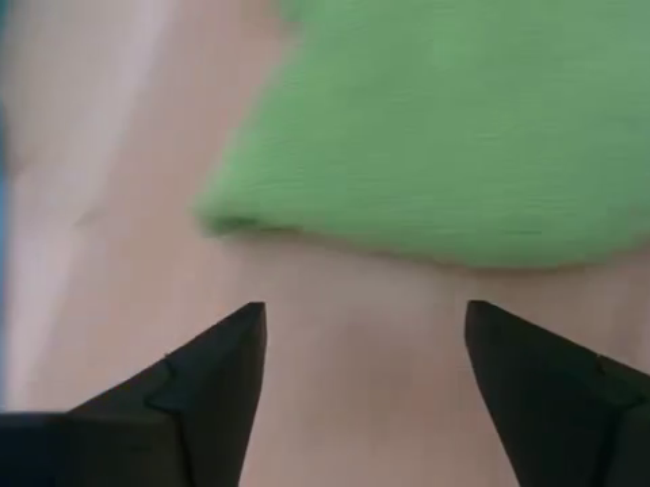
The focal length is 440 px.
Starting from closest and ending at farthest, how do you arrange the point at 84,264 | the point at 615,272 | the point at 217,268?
the point at 615,272 < the point at 217,268 < the point at 84,264

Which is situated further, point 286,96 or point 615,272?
point 286,96

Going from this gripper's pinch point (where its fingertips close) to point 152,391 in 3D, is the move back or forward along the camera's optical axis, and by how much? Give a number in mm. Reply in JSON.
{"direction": "back", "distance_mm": 46}

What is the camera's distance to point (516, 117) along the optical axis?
0.129 m

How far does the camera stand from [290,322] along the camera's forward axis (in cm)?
14.5

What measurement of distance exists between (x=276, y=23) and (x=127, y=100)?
7.3cm

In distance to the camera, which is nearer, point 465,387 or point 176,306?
point 465,387

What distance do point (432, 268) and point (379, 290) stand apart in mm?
17

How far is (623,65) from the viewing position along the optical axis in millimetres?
121

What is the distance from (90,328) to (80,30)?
0.453ft

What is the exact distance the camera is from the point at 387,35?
0.148 meters

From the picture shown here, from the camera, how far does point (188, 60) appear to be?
0.583ft

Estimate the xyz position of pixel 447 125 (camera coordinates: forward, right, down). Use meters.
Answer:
(0.136, 0.038, -0.037)

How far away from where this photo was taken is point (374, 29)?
0.492ft

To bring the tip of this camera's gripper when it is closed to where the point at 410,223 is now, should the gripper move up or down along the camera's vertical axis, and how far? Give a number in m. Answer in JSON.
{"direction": "up", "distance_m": 0.026}

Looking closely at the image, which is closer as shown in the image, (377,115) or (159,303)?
(377,115)

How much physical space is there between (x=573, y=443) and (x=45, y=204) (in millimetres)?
213

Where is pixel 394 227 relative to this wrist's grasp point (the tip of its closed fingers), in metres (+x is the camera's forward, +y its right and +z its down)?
(0.023, 0.010, -0.025)

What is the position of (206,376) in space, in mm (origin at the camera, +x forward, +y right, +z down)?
(68, -18, 21)

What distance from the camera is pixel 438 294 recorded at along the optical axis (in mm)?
130

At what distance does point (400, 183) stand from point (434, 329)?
1.79 inches

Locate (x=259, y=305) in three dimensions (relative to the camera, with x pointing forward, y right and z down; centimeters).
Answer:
(10.4, -1.6, 1.5)

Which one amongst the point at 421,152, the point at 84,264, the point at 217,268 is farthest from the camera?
the point at 84,264

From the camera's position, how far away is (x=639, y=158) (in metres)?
0.114

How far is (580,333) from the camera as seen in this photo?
11.5 cm

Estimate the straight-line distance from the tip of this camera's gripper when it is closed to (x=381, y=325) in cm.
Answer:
2.6
